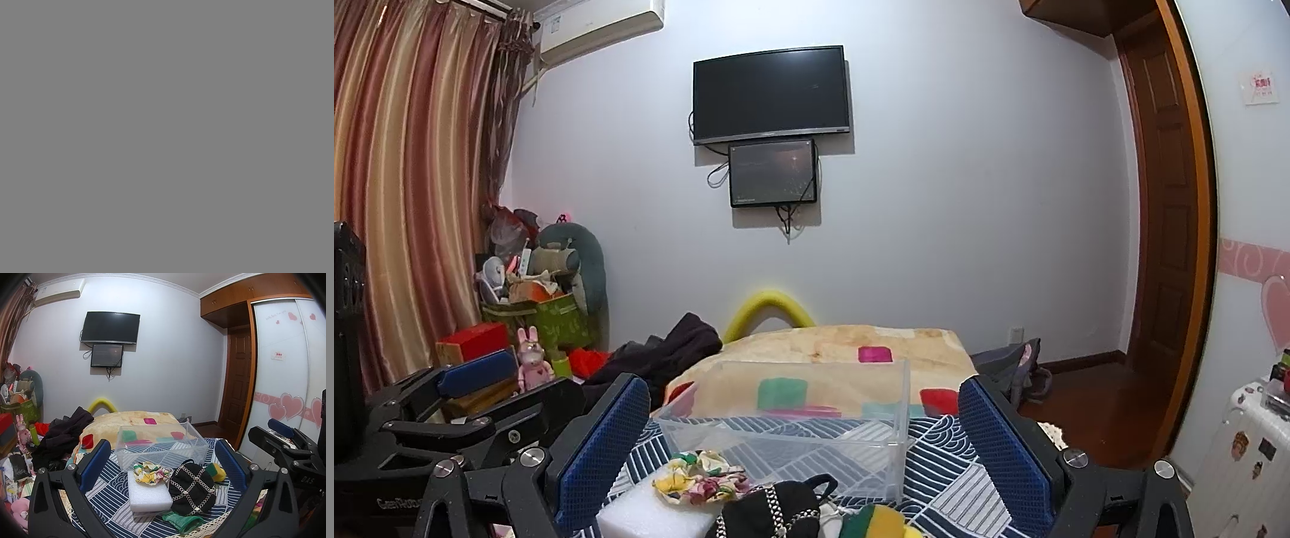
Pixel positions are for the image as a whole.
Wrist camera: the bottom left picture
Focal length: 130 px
distance camera the blue-and-white patterned cloth @ (x=114, y=501)
(in m) Just the number. 0.21
distance camera the white foam block @ (x=150, y=494)
(in m) Just the number. 0.19
distance camera the yellow-green sponge @ (x=217, y=472)
(in m) Just the number. 0.25
distance camera the floral scrunchie @ (x=150, y=474)
(in m) Just the number. 0.24
distance camera the point at (x=165, y=306)
(in m) Just the number. 1.49
